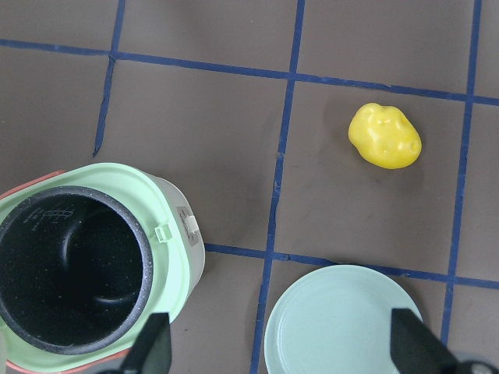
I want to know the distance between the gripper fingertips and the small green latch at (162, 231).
~18.3 cm
